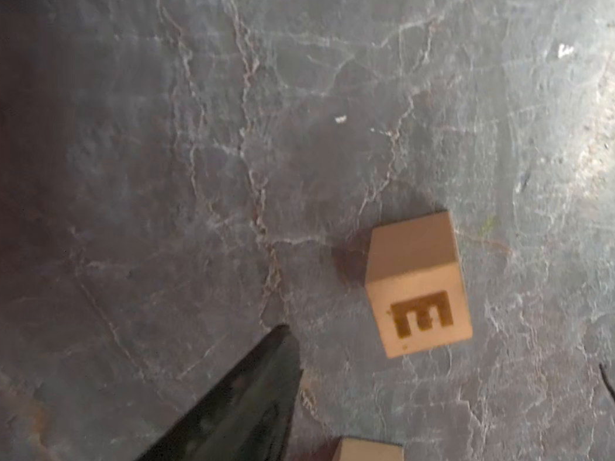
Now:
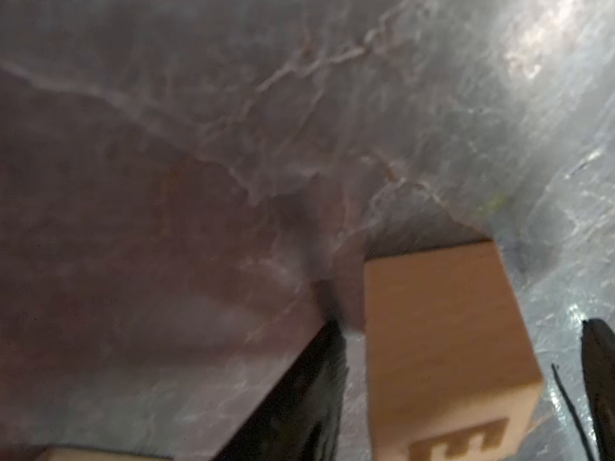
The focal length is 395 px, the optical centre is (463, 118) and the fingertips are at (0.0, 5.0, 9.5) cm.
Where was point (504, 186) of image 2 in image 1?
[488, 211]
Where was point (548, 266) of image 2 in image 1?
[552, 249]
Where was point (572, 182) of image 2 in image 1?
[526, 194]
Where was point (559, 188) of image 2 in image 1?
[521, 200]
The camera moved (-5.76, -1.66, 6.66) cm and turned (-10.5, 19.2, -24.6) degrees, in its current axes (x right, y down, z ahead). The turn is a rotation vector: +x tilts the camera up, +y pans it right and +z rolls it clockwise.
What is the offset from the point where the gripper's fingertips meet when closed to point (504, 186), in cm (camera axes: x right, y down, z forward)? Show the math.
Match in image 1: (488, 211)
Lens distortion: small
With the camera's turn undone = (488, 211) rotated by (10.5, -19.2, 24.6) degrees = (331, 114)
Shift in x = 331 - 504 = -173 px
Pixels from centre = 331 - 463 = -132 px
Depth = (focal length * move right - pixels from centre * move ahead) / shift = (395 * (-5.76) - (-132) * 6.66) / (-173) = (-2275.2 - (-879.12)) / (-173) = -1396.08 / (-173) = 8.1 cm
Right of the camera = (x - centre x) * depth / focal length = (504 - 463) * 8.1 / 395 = 0.8 cm
Down from the camera = (y - centre y) * depth / focal length = (186 - 118) * 8.1 / 395 = 1.4 cm
From the fingertips = (right, down, depth) - fingertips = (0.8, 1.4, 8.1) - (0.0, 5.0, 9.5) = (0.8, -3.6, -1.4) cm
If I closed now, would that point be between the fingertips? no
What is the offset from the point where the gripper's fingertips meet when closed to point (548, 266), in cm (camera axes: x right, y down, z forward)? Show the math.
Match in image 1: (552, 249)
Lens distortion: small
With the camera's turn undone = (552, 249) rotated by (10.5, -19.2, 24.6) degrees = (376, 170)
Shift in x = 376 - 548 = -172 px
Pixels from centre = 376 - 463 = -87 px
Depth = (focal length * move right - pixels from centre * move ahead) / shift = (395 * (-5.76) - (-87) * 6.66) / (-172) = (-2275.2 - (-579.42)) / (-172) = -1695.78 / (-172) = 9.9 cm
Right of the camera ~ 2.1 cm
Down from the camera ~ 3.5 cm
From the fingertips = (right, down, depth) - fingertips = (2.1, 3.5, 9.9) - (0.0, 5.0, 9.5) = (2.1, -1.5, 0.4) cm
If I closed now, would that point be between the fingertips? maybe
